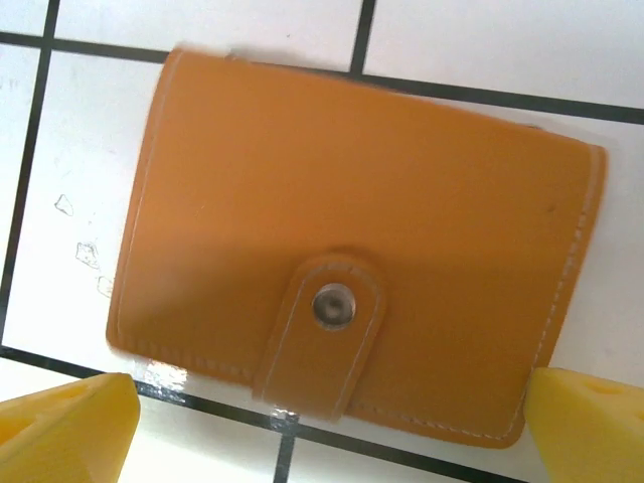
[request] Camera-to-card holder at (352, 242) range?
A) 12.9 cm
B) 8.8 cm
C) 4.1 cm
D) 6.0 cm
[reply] B
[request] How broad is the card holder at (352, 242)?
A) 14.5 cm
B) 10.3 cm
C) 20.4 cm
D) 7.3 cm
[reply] B
